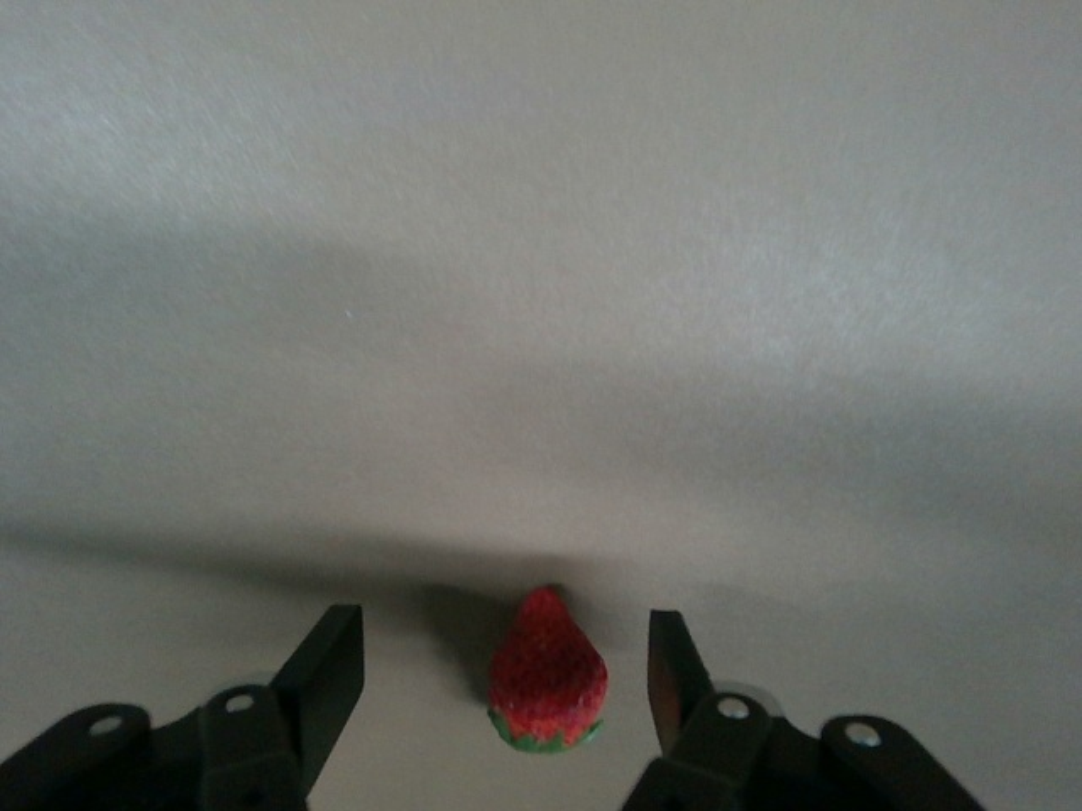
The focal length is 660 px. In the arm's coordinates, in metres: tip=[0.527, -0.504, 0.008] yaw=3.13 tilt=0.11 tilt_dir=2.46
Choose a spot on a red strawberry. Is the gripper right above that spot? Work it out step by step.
Red strawberry: at (546, 671)
Spot straight below the gripper: (505, 660)
Offset right in the image ≈ 0.010 m
Offset up in the image ≈ 0.001 m
Image right, in the arm's axes = (cos(yaw), sin(yaw)) = (cos(3.13), sin(3.13)) = (-1.000, 0.012)
Image up, in the arm's axes = (-sin(yaw), cos(yaw)) = (-0.012, -1.000)
Move = offset right × image right + offset up × image up = 0.010 × (-1.000, 0.012) + 0.001 × (-0.012, -1.000) = (-0.010, -0.001) m
New position = tip + move = (0.527, -0.504) + (-0.010, -0.001) = (0.517, -0.505) m
Length of the move = √((-0.010)² + (-0.001)²) = 0.010 m
Lined up (within 0.02 m)? 0.010 < 0.02, so yes
